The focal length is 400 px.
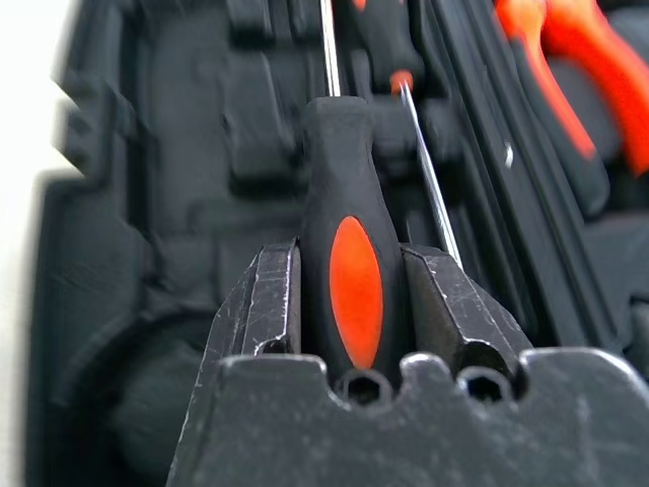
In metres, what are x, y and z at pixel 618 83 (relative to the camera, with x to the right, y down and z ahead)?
(0.111, -0.060, 0.150)

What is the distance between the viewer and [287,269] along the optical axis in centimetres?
7.9

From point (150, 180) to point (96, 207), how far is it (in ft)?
0.090

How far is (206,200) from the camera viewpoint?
0.464ft

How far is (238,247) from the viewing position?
0.401 ft

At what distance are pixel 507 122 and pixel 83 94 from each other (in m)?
0.143

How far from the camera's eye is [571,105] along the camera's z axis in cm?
15.0

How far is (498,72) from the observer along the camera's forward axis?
144 mm

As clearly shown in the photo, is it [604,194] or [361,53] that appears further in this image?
[361,53]

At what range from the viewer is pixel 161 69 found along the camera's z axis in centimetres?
16.6

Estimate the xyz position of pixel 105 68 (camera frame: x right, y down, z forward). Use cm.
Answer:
(-7.7, -6.2, 14.2)

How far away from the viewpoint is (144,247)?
0.395ft

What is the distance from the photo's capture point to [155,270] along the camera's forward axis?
0.120 metres

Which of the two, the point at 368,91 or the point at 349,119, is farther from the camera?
the point at 368,91

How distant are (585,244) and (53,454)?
0.503 feet

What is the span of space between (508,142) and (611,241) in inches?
1.71

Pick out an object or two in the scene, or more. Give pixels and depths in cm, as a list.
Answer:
- screwdriver (345, 254): 8.3 cm

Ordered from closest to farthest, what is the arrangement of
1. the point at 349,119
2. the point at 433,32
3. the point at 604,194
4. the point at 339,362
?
the point at 339,362
the point at 349,119
the point at 604,194
the point at 433,32
